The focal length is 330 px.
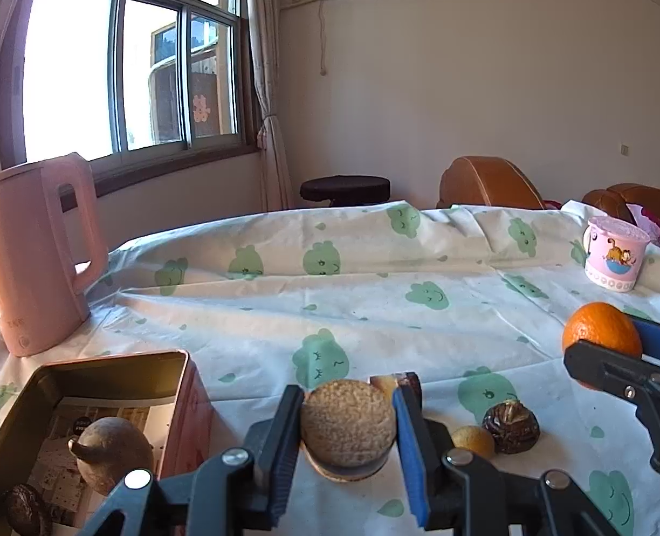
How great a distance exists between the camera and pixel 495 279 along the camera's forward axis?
36.1 cm

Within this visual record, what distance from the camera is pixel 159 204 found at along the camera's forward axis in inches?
54.75

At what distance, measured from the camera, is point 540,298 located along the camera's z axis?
31.1cm

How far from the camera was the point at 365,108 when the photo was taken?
2271mm

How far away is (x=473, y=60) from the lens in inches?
75.74

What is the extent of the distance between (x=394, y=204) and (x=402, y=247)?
3.27 inches

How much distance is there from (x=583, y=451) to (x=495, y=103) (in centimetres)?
254.1

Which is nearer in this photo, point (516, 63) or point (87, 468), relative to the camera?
point (87, 468)

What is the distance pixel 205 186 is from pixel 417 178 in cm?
151.9

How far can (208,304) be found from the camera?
32.5 cm

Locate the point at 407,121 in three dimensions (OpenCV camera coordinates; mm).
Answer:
(557, -1104, 2240)

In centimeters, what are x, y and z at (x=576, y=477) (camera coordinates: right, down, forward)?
(14.4, 11.7, 12.1)

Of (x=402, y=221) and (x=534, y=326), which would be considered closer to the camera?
(x=534, y=326)

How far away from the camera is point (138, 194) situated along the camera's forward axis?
4.105 feet

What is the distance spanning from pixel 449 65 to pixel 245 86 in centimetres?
146.5

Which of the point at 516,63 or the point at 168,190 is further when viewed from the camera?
the point at 516,63

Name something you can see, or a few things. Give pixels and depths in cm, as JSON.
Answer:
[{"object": "dark brown knobbly fruit", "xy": [510, 423], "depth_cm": 15.1}]

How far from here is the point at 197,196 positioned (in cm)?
166.3
